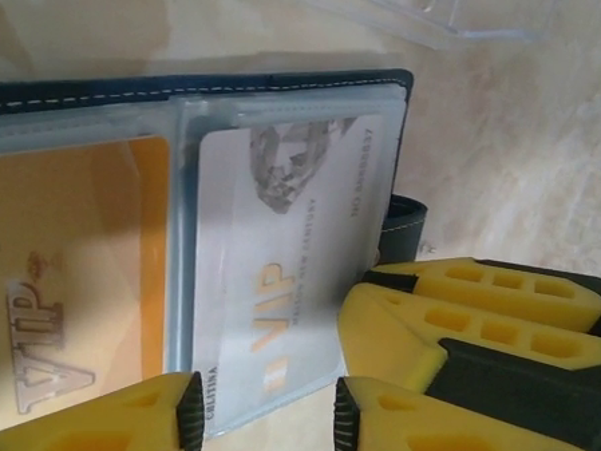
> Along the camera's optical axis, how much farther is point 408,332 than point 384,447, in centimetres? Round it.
Point 408,332 is 6 centimeters farther back.
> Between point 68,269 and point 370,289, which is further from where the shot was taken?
Probably point 370,289.
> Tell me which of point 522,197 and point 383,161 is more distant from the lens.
Point 522,197 is more distant.
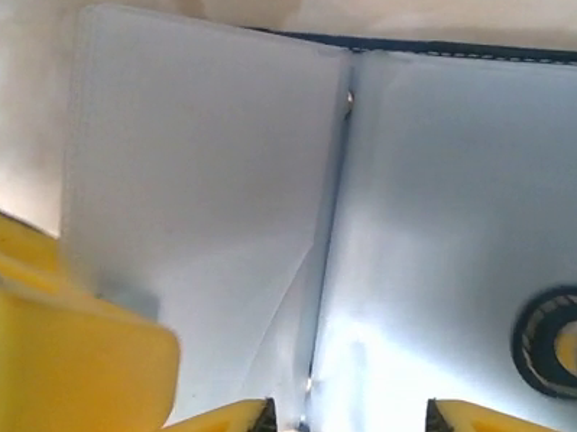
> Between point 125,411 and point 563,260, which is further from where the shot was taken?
Probably point 563,260.
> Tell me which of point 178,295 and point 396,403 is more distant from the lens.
Point 396,403 is more distant.
